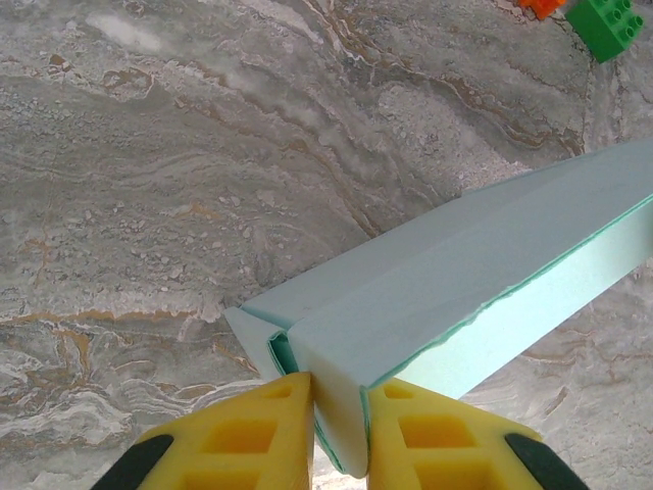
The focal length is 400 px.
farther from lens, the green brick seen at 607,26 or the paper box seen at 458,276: The green brick.
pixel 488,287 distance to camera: 90 millimeters.
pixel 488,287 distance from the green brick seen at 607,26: 307 millimeters.
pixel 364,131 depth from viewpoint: 230 millimeters.
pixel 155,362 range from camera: 180 millimeters.
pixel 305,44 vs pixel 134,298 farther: Pixel 305,44.
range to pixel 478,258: 101 millimeters.
